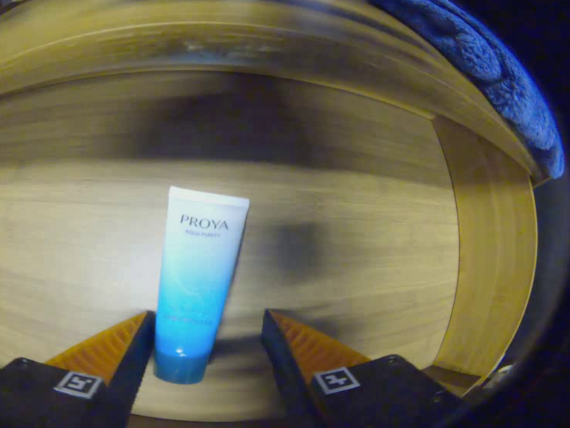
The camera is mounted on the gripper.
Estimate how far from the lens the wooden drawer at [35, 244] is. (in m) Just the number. 0.109
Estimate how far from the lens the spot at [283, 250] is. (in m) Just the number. 0.159
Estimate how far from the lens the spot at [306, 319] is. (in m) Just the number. 0.160
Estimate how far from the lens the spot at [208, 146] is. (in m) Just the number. 0.150
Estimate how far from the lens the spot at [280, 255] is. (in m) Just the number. 0.158
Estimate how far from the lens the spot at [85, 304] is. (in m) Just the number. 0.116
